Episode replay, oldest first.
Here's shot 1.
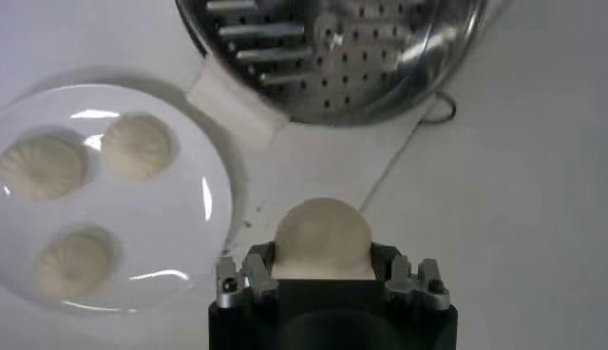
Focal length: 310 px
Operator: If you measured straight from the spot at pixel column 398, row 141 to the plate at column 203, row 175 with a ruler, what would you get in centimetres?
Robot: 33.0 centimetres
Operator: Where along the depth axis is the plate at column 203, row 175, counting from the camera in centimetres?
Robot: 46.2 centimetres
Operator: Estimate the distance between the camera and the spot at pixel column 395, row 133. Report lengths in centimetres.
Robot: 54.0 centimetres
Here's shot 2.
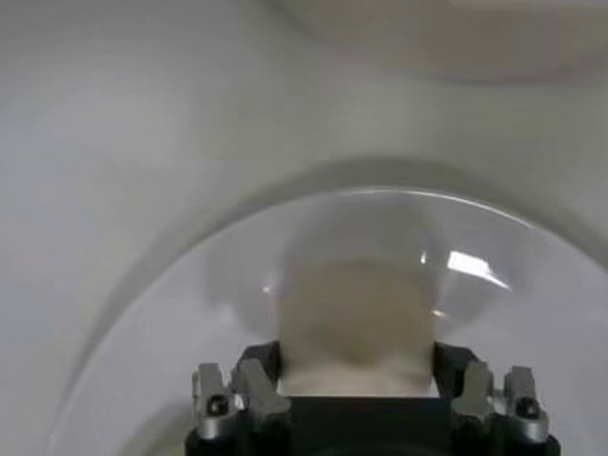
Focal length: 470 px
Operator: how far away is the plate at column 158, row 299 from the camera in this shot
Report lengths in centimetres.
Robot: 23.1 centimetres
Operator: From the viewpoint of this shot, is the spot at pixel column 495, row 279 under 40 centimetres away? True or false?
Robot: True
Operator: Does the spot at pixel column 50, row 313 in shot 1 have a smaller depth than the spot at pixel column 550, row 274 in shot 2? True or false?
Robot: False
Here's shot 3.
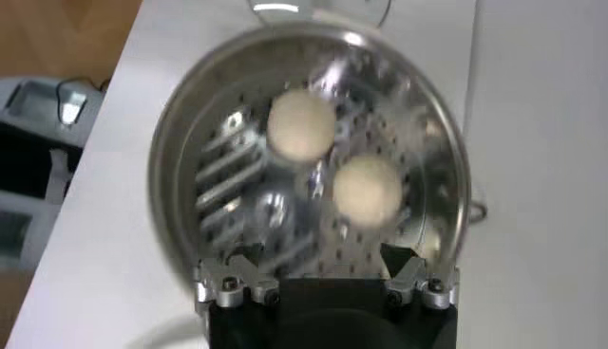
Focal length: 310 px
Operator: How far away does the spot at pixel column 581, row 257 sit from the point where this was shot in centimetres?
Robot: 54.4 centimetres
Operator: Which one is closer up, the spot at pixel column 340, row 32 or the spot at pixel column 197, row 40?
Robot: The spot at pixel column 340, row 32
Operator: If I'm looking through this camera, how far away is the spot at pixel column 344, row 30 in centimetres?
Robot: 34.1 centimetres
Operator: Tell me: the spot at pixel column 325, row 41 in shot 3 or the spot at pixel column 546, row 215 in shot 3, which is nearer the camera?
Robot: The spot at pixel column 325, row 41 in shot 3
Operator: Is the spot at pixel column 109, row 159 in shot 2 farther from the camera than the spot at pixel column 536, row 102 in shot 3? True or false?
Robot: False
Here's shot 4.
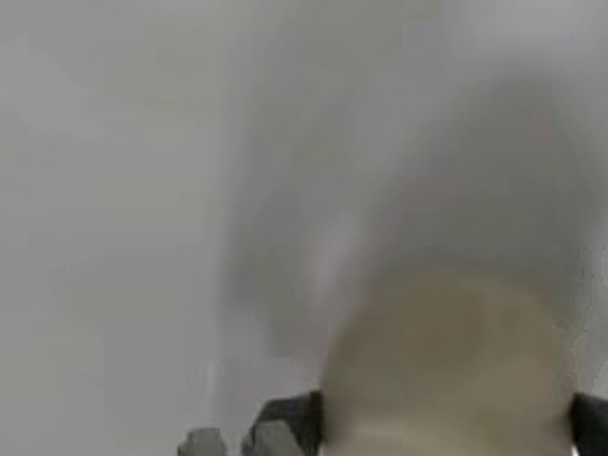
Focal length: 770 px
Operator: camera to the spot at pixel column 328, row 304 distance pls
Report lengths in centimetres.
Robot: 24.7 centimetres
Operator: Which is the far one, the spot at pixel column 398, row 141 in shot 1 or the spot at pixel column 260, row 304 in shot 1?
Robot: The spot at pixel column 398, row 141 in shot 1
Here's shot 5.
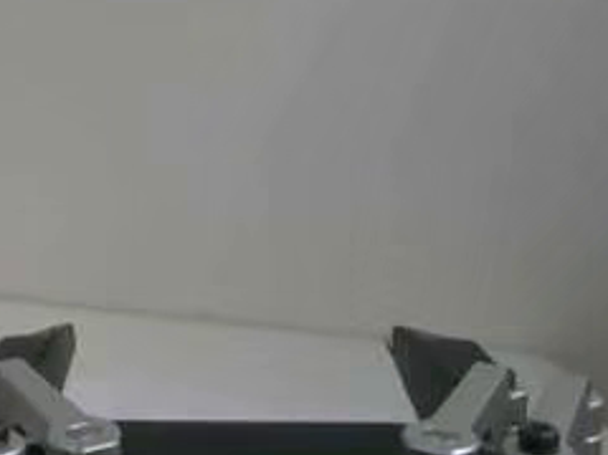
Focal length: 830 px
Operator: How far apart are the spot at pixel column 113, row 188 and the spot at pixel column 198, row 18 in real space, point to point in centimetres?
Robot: 13.9 centimetres
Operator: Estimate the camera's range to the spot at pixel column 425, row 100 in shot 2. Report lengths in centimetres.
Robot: 25.4 centimetres
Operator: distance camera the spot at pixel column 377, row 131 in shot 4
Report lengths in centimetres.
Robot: 24.4 centimetres
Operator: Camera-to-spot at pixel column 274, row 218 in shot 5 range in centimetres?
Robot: 60.3 centimetres
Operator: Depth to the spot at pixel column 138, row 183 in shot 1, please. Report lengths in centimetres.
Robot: 44.7 centimetres
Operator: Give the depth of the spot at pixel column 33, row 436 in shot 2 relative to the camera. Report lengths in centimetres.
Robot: 23.5 centimetres
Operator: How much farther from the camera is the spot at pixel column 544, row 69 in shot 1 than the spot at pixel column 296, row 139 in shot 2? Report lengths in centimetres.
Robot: 26.6 centimetres
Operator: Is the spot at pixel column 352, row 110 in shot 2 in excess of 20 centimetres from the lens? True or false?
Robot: True
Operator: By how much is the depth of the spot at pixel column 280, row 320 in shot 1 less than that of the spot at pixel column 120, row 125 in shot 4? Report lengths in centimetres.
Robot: 13.1 centimetres
